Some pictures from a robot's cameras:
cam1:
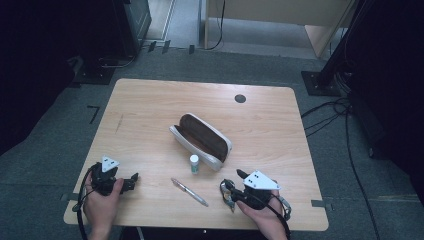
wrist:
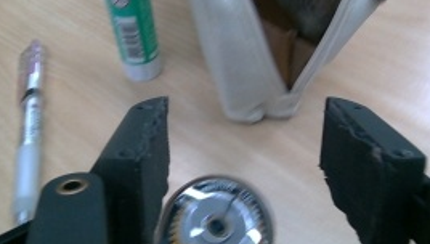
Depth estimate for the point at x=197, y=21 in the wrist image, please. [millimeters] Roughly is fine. 162
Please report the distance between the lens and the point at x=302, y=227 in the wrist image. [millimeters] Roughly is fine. 163
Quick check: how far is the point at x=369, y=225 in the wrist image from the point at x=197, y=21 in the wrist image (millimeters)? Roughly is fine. 118
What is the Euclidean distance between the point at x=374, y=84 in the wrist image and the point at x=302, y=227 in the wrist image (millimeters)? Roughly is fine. 109
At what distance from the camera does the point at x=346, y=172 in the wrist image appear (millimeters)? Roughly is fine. 87
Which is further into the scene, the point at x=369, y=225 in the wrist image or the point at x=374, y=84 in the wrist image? point at x=374, y=84 in the wrist image
